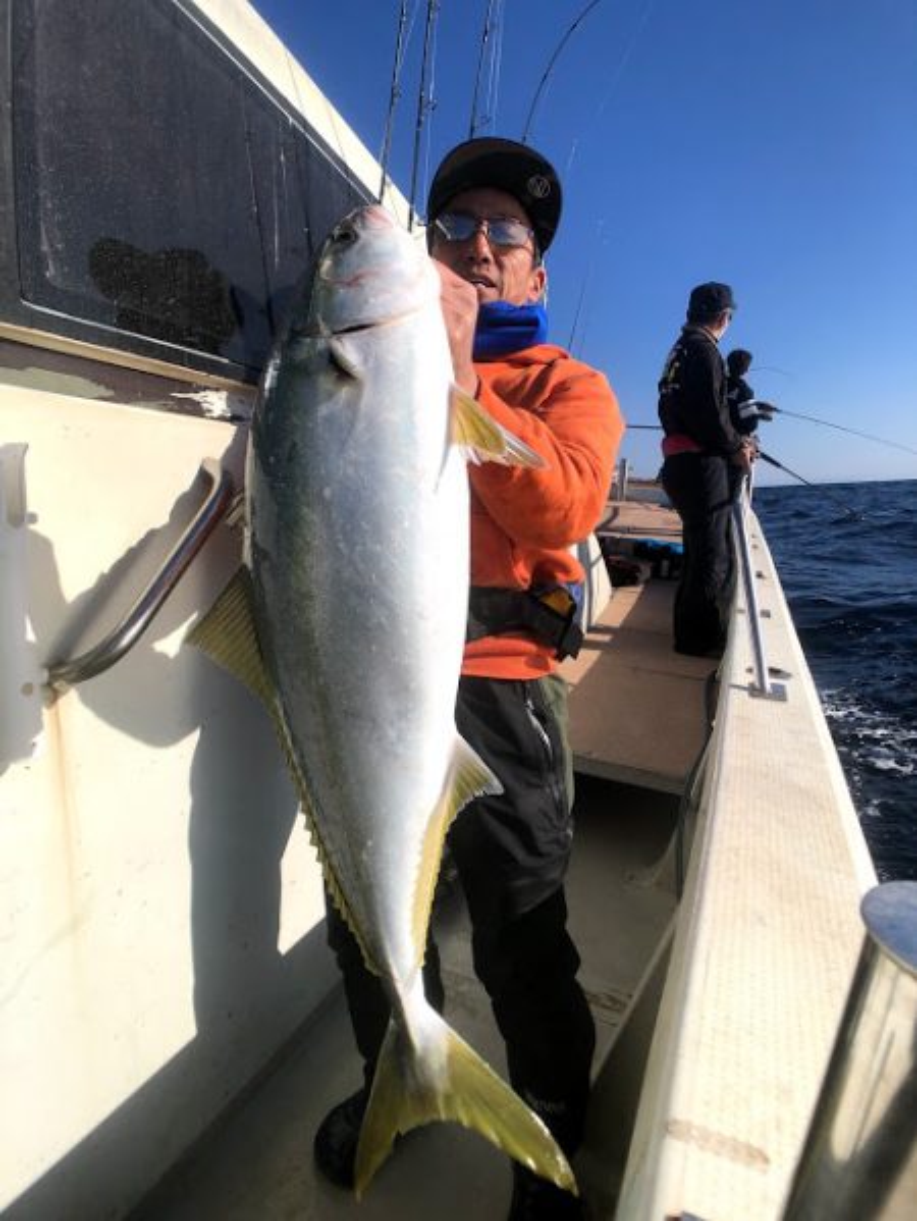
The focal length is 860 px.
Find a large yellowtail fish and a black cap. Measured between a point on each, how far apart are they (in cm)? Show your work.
Large yellowtail fish: at (371, 639), depth ≈ 96.4 cm
Black cap: at (502, 178), depth ≈ 127.1 cm
Difference across the image ≈ 68.9 cm
Depth difference = 127.1 - 96.4 = 30.7 cm
Distance = sqrt(difference across the image^2 + depth difference^2) = sqrt(68.9^2 + 30.7^2) = 75.4 cm
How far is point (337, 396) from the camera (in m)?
0.960
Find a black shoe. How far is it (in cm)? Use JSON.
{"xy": [341, 1140], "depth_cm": 128.8}
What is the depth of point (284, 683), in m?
0.989
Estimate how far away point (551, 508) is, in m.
1.038
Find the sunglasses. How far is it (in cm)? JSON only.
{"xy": [481, 223], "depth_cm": 126.5}
